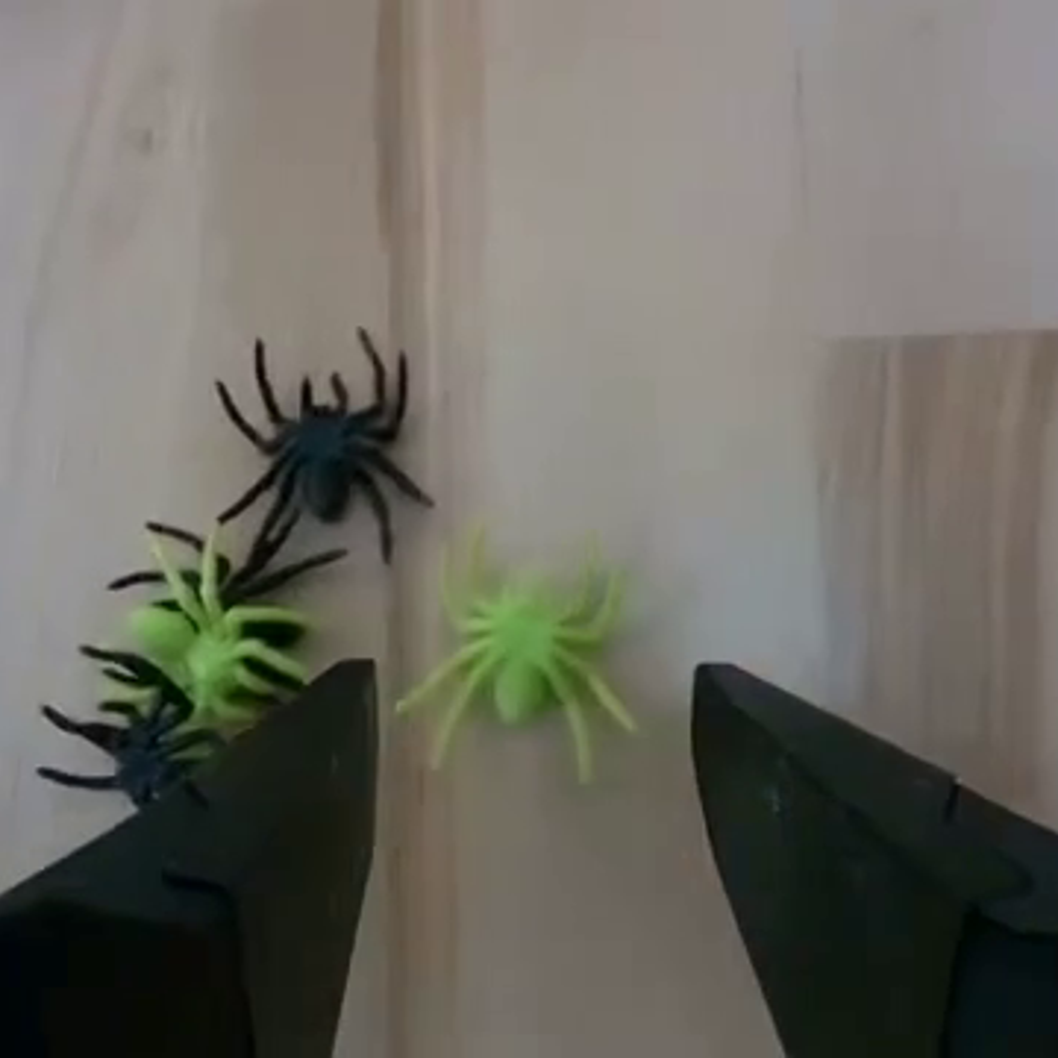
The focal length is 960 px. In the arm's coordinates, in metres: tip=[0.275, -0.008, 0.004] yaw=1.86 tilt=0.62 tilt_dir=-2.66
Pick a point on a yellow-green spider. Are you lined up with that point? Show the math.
Yellow-green spider: pixel (524, 653)
Going straight down, the gripper lands at: (545, 711)
Error right in the picture: about -0.002 m
Error up in the picture: about 0.007 m
Picture right, in the arm's axes = (cos(yaw), sin(yaw)) = (cos(1.86), sin(1.86)) = (-0.285, 0.958)
Picture up, in the arm's axes = (-sin(yaw), cos(yaw)) = (-0.958, -0.285)
Move = error right * picture right + error up * picture up = -0.002 * (-0.285, 0.958) + 0.007 * (-0.958, -0.285) = (-0.006, -0.004) m
New position = tip + move = (0.275, -0.008) + (-0.006, -0.004) = (0.269, -0.012) m
Distance to move = sqrt((-0.006)^2 + (-0.004)^2) = 0.007 m
Lined up (within 0.02 m)? 0.007 < 0.02, so yes
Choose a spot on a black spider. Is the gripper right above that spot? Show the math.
Black spider: pixel (321, 451)
Going straight down, the gripper lands at: (545, 711)
Error right in the picture: about -0.030 m
Error up in the picture: about 0.036 m
Picture right, in the arm's axes = (cos(yaw), sin(yaw)) = (cos(1.86), sin(1.86)) = (-0.285, 0.958)
Picture up, in the arm's axes = (-sin(yaw), cos(yaw)) = (-0.958, -0.285)
Move = error right * picture right + error up * picture up = -0.030 * (-0.285, 0.958) + 0.036 * (-0.958, -0.285) = (-0.026, -0.039) m
New position = tip + move = (0.275, -0.008) + (-0.026, -0.039) = (0.249, -0.047) m
Distance to move = sqrt((-0.026)^2 + (-0.039)^2) = 0.047 m
Lined up (within 0.02 m)? 0.047 >= 0.02, so no
